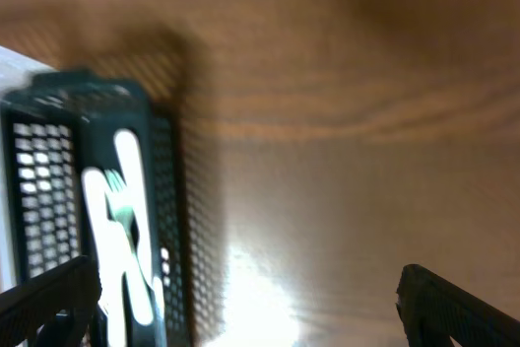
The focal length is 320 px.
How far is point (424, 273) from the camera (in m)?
0.084
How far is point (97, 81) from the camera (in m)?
0.227
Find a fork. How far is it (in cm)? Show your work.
Location: (118, 195)
Endpoints: (112, 169), (146, 324)
Size in pixels = sqrt((146 - 112)^2 + (324 - 169)^2) = 159 px
Real size ≈ 16.2 cm
Distance from the camera = focal length * real size / size in pixels = 320 * 16.2 / 159 = 32.6 cm
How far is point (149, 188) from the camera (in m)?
0.231
